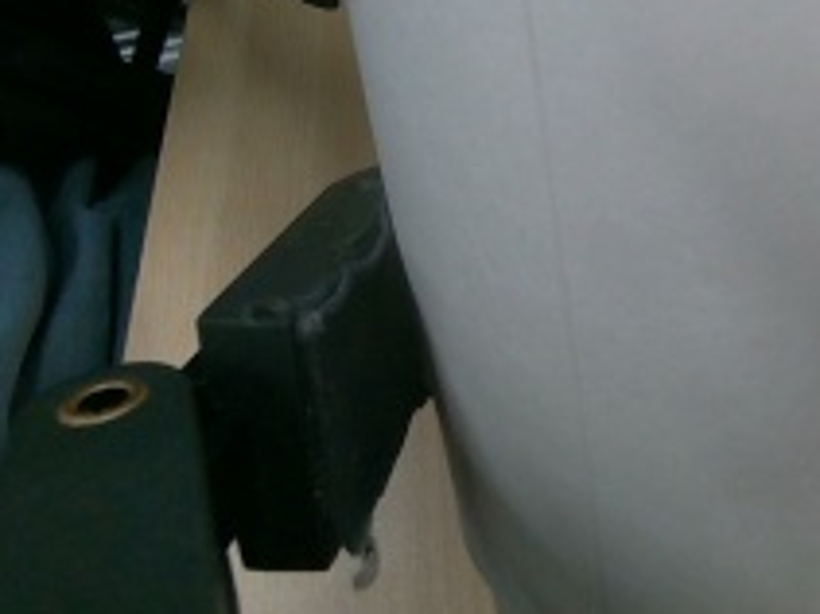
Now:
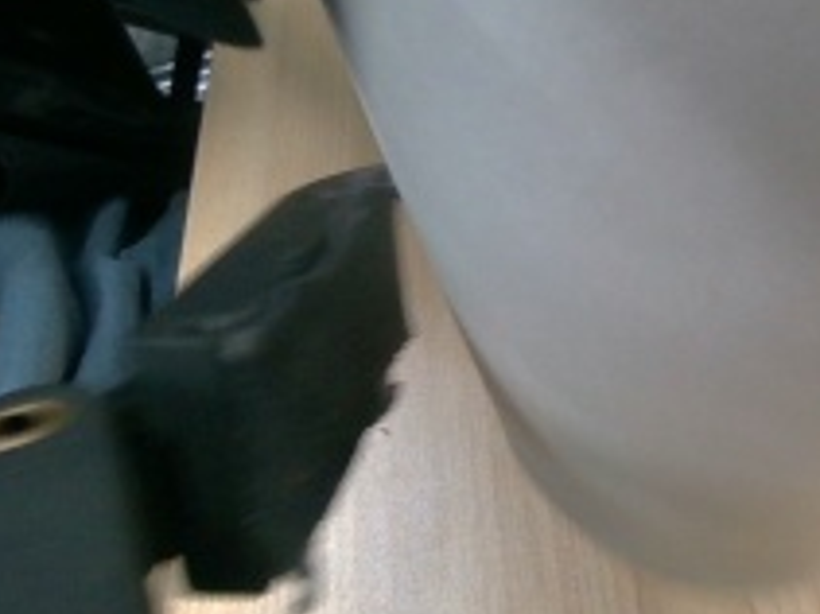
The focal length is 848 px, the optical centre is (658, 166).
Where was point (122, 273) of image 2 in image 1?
[98, 225]
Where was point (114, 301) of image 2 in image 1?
[91, 248]
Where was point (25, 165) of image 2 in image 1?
[9, 118]
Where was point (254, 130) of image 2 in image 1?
[226, 102]
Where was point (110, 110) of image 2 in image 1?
[89, 75]
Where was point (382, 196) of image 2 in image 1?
on the gripper
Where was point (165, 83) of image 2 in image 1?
[127, 50]
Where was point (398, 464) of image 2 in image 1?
hidden
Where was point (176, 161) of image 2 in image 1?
[146, 127]
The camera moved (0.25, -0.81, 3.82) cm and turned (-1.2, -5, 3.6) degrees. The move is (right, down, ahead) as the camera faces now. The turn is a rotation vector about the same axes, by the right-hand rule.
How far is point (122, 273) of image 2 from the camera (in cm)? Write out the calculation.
Same point in image 1: (98, 225)
Lens distortion: small
Without the rotation = (98, 225) rotated by (1.2, 5, -3.6) degrees = (203, 236)
Shift in x = 203 - 122 = 81 px
Pixels from centre = 203 - 658 = -455 px
Depth = (focal length · move right - pixels from centre · move ahead) / shift = (848 · 0.25 - (-455) · 3.82) / 81 = (212 - (-1738.1)) / 81 = 1950.1 / 81 = 24.1 cm
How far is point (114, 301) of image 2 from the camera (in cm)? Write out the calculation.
Same point in image 1: (91, 248)
Lens distortion: small
Without the rotation = (91, 248) rotated by (1.2, 5, -3.6) degrees = (199, 258)
Shift in x = 199 - 114 = 85 px
Pixels from centre = 199 - 658 = -459 px
Depth = (focal length · move right - pixels from centre · move ahead) / shift = (848 · 0.25 - (-459) · 3.82) / 85 = (212 - (-1753.38)) / 85 = 1965.38 / 85 = 23.1 cm
